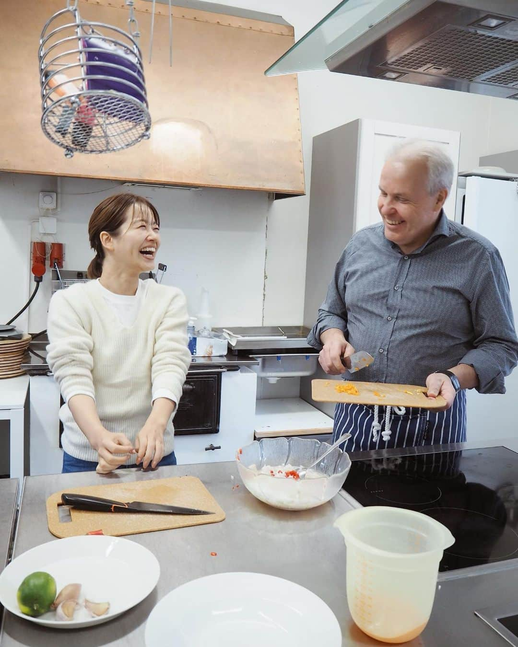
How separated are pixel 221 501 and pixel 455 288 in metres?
0.94

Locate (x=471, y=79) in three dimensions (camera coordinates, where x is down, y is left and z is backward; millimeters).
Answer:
(-524, -455, -1224)

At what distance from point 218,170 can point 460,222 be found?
1.38 meters

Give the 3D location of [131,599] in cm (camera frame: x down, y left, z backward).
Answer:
(38, 18, -79)

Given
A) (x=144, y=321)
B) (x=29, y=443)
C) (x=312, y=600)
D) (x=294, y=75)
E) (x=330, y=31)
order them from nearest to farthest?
(x=312, y=600) → (x=330, y=31) → (x=144, y=321) → (x=29, y=443) → (x=294, y=75)

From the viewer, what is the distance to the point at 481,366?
5.19 feet

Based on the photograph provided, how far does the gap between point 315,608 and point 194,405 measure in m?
1.96

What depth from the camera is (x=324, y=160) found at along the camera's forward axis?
3232 millimetres

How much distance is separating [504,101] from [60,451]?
3.42m

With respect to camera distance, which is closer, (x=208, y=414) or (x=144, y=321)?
(x=144, y=321)

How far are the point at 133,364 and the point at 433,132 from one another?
2.21 metres

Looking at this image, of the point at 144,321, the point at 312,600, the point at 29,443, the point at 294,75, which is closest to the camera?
the point at 312,600

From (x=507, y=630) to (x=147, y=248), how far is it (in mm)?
1255

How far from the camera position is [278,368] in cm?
314

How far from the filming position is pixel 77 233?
3.01 metres

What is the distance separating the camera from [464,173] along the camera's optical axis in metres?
3.17

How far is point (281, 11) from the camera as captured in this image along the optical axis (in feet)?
10.6

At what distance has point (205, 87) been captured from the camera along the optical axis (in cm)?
274

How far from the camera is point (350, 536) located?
750mm

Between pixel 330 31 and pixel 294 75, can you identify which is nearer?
pixel 330 31

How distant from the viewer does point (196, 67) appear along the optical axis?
2730 millimetres

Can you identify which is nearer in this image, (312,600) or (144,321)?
(312,600)

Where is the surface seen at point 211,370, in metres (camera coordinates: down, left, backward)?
(0.22, 0.23, -2.71)
